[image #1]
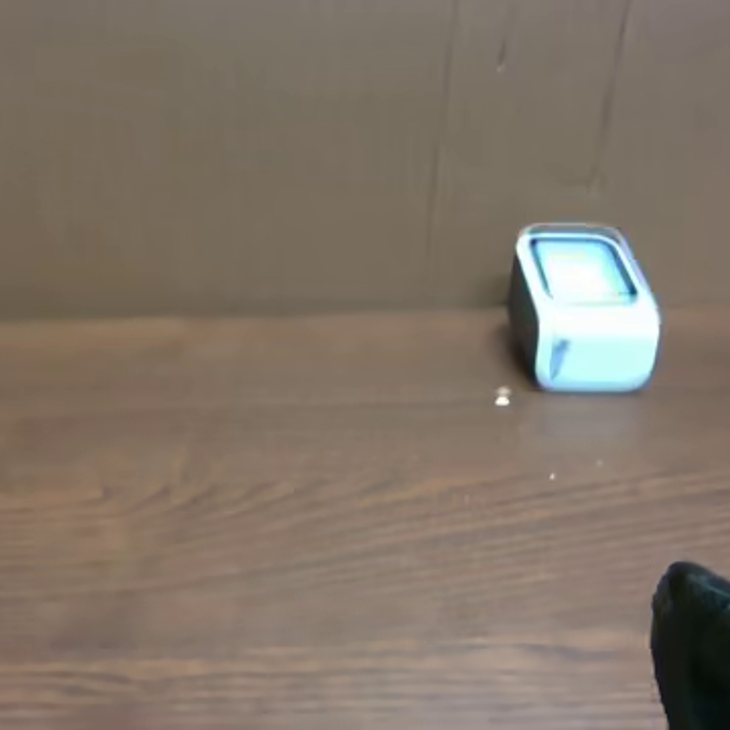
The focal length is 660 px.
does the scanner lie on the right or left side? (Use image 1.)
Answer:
right
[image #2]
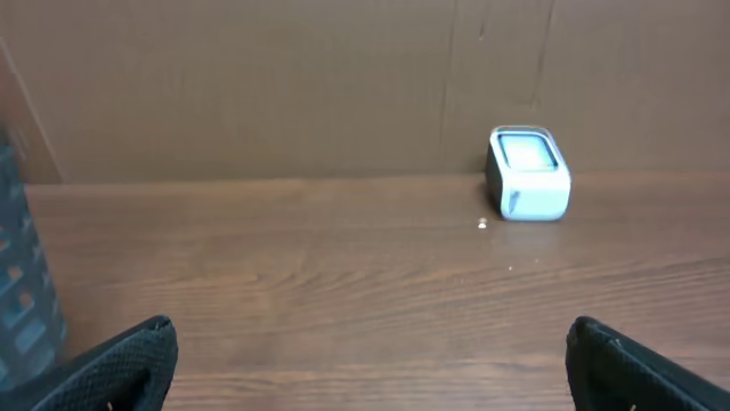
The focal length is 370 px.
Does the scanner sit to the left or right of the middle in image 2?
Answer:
right
